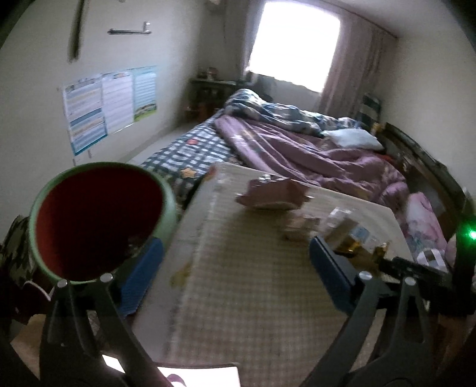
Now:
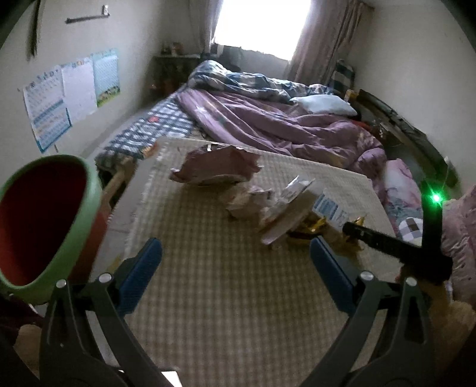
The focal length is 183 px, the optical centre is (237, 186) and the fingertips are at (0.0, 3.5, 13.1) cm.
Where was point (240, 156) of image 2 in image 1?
[295, 187]
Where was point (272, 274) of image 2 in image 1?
[318, 286]
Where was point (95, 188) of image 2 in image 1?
[172, 201]
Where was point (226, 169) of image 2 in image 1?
[283, 197]
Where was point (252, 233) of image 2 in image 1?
[301, 252]
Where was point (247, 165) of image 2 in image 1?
[300, 195]
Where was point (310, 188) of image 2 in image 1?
[350, 216]
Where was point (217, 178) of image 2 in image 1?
[275, 204]
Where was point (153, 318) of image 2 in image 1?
[218, 318]
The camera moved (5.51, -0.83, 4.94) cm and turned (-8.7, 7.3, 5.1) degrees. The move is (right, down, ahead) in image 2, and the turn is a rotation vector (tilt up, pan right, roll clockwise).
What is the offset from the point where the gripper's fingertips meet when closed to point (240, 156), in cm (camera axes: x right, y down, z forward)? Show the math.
Same point in image 1: (295, 187)
Lens distortion: too large to triangulate
Depth ~ 27.1 cm
Right of the camera = (x - centre x) * depth / focal length = (240 - 237) * 27.1 / 183 = 0.4 cm
Down from the camera = (y - centre y) * depth / focal length = (156 - 186) * 27.1 / 183 = -4.4 cm
From the fingertips = (right, down, depth) - fingertips = (0.4, -4.4, 27.1) - (0.0, 3.5, 13.1) = (0.4, -7.9, 14.0) cm
Would the fingertips close on that exact spot? no
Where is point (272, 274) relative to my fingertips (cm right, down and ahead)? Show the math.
Same point in image 1: (318, 286)
Lens distortion: too large to triangulate
Depth ~ 20.3 cm
Right of the camera ~ 4.3 cm
Down from the camera ~ 10.8 cm
From the fingertips = (right, down, depth) - fingertips = (4.3, 10.8, 20.3) - (0.0, 3.5, 13.1) = (4.3, 7.3, 7.2) cm
Would the fingertips close on that exact spot? no
